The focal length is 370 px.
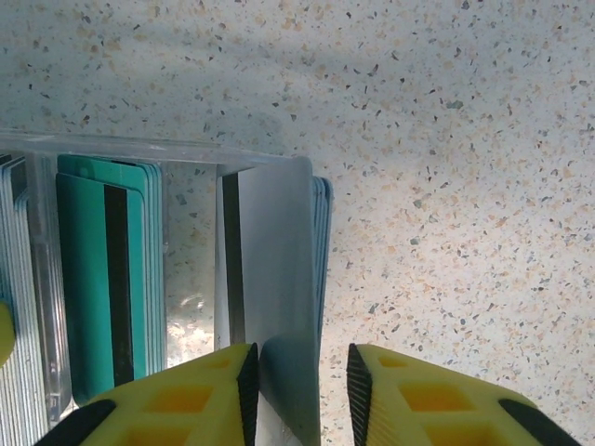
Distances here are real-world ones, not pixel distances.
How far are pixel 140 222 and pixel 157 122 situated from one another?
0.064 metres

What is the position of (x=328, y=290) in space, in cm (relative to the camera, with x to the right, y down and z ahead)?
(1.3, 2.9, 16.4)

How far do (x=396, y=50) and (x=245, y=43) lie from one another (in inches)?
2.36

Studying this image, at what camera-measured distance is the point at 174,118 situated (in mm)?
139

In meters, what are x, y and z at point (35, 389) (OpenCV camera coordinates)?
(-0.070, 0.044, 0.097)

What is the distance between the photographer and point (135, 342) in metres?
0.097

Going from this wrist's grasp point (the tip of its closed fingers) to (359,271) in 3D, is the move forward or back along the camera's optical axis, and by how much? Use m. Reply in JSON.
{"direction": "forward", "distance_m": 0.072}

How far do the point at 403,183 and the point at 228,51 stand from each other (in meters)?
0.089

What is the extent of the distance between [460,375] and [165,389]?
0.058 m

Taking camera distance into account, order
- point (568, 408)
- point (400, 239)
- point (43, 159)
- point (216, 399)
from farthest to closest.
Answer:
point (568, 408) > point (400, 239) > point (43, 159) > point (216, 399)

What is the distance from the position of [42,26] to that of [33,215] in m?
0.079

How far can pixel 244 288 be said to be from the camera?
0.110 m

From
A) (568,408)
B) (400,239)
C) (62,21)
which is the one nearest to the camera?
(62,21)

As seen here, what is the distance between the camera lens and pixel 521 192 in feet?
0.550

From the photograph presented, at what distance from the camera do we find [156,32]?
13.1 centimetres

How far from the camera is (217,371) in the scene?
0.075 meters

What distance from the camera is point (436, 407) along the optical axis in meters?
0.070

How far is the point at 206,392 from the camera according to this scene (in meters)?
0.070

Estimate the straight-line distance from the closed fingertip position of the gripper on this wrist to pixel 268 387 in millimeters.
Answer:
14

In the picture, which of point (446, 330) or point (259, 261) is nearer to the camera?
point (259, 261)

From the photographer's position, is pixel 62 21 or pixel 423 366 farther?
pixel 62 21

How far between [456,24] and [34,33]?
15.9 cm

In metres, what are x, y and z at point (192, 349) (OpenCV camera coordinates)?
(-0.047, 0.055, 0.161)

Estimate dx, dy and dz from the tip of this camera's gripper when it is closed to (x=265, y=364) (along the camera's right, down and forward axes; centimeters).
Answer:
(-1.0, 0.3, 0.6)

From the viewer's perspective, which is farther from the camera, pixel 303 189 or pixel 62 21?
pixel 62 21

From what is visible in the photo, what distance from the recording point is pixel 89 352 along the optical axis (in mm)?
106

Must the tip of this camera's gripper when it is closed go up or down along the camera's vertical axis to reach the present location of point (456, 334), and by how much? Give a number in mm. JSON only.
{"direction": "down", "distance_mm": 19}
